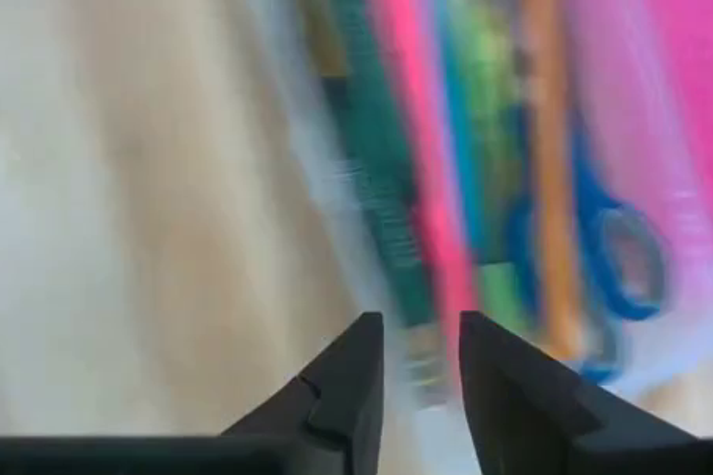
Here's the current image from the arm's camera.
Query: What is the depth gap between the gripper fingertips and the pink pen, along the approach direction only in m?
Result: 0.093 meters
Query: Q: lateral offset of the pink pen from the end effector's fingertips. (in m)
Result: 0.003 meters left
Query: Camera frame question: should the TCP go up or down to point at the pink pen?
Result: Up
